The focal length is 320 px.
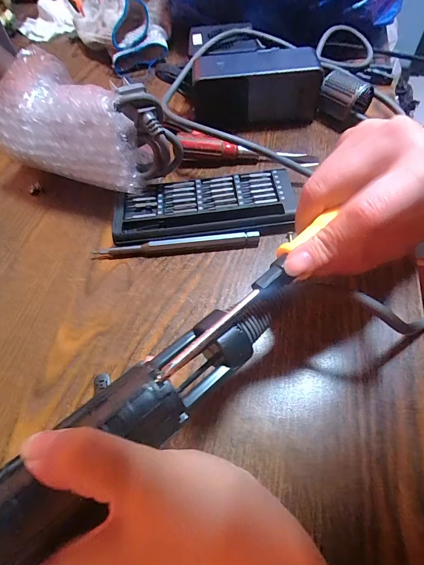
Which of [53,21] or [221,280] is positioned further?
[53,21]

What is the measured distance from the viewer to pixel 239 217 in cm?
26.8

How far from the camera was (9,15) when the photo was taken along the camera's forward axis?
503 millimetres

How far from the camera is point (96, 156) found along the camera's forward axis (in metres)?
0.254

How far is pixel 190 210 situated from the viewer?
0.892 feet

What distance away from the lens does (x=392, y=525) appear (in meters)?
0.161

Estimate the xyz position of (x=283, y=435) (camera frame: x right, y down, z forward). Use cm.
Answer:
(4.2, 9.0, 18.6)

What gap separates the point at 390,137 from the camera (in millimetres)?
145

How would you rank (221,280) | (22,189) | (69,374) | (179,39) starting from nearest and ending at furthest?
(69,374) → (221,280) → (22,189) → (179,39)

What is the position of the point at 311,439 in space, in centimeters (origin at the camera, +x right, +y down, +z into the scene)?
(5.8, 9.1, 18.4)

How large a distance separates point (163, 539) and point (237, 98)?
0.375 m

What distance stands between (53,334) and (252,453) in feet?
0.520

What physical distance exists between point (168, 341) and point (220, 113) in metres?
0.285

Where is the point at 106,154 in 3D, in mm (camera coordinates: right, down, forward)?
(-84, -102, 251)

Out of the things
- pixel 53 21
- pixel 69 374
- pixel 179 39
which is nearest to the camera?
pixel 69 374

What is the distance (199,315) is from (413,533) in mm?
167

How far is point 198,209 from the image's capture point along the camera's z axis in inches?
10.67

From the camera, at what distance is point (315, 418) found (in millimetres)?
190

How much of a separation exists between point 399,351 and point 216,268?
5.51 inches

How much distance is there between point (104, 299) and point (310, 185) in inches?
6.61

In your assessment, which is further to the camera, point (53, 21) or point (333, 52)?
point (53, 21)

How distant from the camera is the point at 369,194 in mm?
131

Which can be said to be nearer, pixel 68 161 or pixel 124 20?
pixel 68 161
